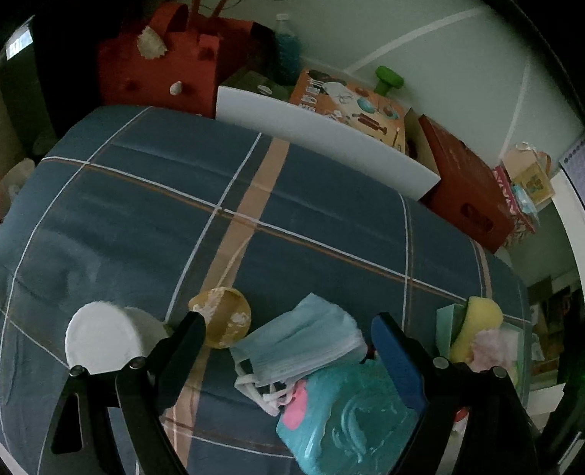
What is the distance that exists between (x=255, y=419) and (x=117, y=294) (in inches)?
6.44

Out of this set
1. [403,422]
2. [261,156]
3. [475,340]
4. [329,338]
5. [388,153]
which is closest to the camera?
[403,422]

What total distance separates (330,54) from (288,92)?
0.752 feet

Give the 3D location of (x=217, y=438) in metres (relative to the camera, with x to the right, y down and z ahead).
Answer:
(-0.062, 0.166, 0.134)

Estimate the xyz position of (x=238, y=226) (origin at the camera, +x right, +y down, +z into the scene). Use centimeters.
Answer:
(-5.5, -1.1, 23.3)

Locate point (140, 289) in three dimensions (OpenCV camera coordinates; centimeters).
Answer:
(-13.5, 4.4, 17.4)

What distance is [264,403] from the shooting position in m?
0.15

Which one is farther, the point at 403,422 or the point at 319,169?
the point at 319,169

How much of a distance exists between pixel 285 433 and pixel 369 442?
69 millimetres

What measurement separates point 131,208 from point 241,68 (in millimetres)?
336

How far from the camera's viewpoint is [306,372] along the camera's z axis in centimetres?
14.8

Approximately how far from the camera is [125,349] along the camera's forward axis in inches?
3.09

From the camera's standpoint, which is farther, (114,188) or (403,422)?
(114,188)

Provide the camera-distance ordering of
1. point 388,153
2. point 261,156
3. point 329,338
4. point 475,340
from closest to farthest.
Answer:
point 329,338 < point 475,340 < point 261,156 < point 388,153

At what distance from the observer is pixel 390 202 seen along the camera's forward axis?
12.91 inches

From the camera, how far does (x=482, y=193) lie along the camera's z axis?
409 mm

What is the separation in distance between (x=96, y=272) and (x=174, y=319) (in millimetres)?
94

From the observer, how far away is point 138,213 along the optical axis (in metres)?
0.20

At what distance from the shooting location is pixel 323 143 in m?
0.35

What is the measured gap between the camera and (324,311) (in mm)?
183

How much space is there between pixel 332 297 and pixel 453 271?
0.753 ft

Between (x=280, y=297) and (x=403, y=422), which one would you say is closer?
(x=403, y=422)

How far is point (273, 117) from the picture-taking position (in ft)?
1.09
